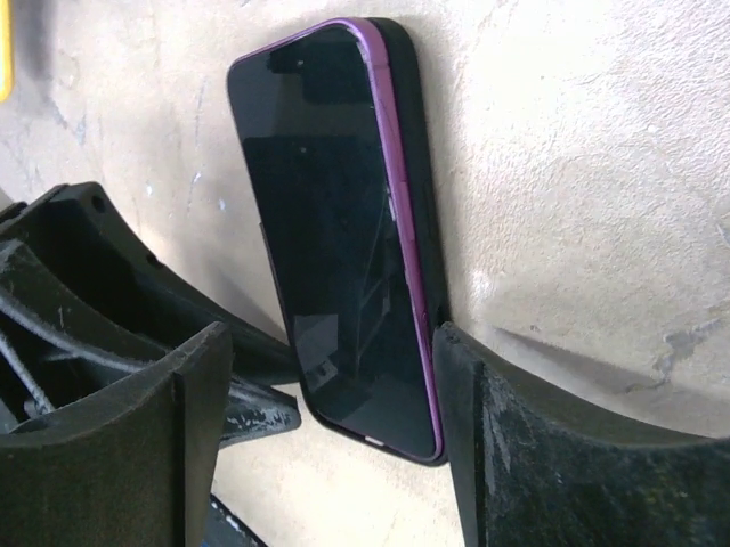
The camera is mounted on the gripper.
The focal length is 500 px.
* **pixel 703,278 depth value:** 11.6cm
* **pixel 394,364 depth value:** 17.0cm
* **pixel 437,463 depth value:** 17.5cm
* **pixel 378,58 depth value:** 13.5cm
